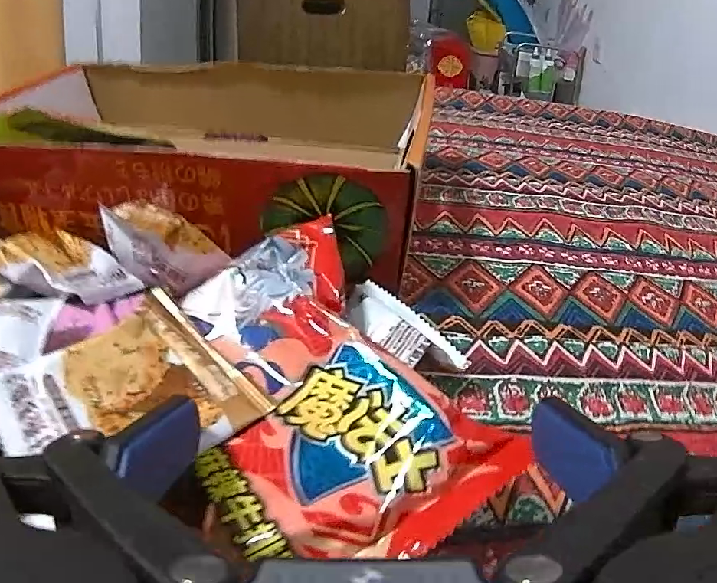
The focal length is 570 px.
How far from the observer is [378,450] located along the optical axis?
154 millimetres

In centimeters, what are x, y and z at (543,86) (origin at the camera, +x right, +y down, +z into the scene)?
(63.5, -69.9, 179.9)

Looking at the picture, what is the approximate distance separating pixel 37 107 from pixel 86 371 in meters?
0.35

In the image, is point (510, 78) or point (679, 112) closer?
point (679, 112)

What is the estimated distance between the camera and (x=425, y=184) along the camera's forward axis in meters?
0.42

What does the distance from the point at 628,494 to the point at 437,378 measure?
166 millimetres

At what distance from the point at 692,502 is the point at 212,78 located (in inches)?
18.52

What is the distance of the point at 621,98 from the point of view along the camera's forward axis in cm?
147.6

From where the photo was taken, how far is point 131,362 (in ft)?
0.56

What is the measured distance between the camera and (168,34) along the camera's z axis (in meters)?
2.88

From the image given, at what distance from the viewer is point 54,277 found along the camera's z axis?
23.8cm

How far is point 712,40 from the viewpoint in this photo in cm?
93.9

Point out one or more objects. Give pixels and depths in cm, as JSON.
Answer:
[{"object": "red snack bag", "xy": [360, 452], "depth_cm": 15.4}]

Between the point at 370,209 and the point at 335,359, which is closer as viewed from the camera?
the point at 335,359

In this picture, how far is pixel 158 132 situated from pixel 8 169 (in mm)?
231

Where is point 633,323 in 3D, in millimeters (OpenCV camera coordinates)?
(144, 18, 275)

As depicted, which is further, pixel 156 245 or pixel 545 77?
pixel 545 77

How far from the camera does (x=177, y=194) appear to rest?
26.1 cm
